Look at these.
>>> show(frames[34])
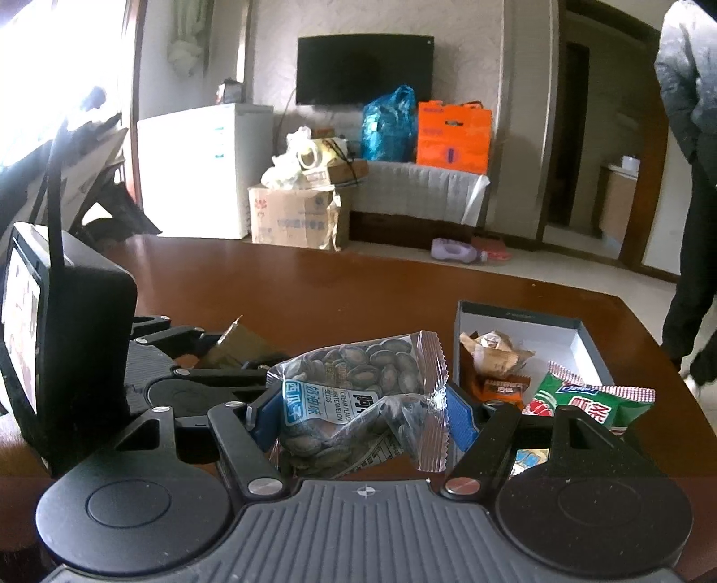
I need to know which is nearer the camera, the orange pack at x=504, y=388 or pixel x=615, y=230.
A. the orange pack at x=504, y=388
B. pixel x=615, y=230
A. the orange pack at x=504, y=388
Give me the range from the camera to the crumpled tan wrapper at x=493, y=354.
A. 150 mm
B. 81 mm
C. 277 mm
C. 277 mm
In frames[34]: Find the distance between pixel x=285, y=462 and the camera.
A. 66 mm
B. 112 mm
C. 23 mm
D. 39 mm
B. 112 mm
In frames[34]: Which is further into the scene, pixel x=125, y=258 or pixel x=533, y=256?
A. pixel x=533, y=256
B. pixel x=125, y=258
A. pixel x=533, y=256
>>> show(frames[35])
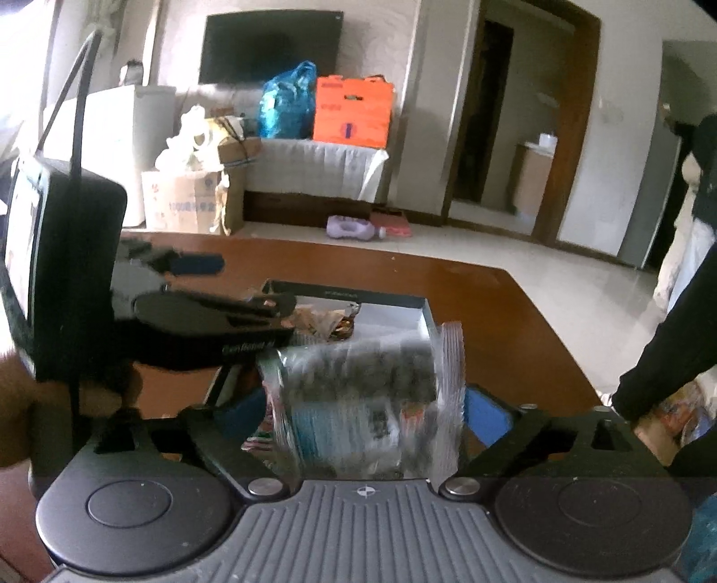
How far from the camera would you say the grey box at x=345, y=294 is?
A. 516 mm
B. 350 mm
B. 350 mm
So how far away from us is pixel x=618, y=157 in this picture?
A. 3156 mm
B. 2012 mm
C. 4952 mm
B. 2012 mm
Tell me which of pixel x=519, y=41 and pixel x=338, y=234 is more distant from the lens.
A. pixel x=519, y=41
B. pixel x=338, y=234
A. pixel x=519, y=41
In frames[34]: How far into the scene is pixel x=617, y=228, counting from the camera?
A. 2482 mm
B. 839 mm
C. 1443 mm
A. 2482 mm
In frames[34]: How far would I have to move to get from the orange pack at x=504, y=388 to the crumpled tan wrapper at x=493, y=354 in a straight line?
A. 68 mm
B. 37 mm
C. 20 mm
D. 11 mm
B. 37 mm
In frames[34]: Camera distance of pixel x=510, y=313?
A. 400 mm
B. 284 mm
A. 400 mm
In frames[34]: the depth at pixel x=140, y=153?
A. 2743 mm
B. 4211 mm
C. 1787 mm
C. 1787 mm
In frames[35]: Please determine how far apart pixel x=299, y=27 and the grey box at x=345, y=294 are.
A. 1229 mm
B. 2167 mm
B. 2167 mm
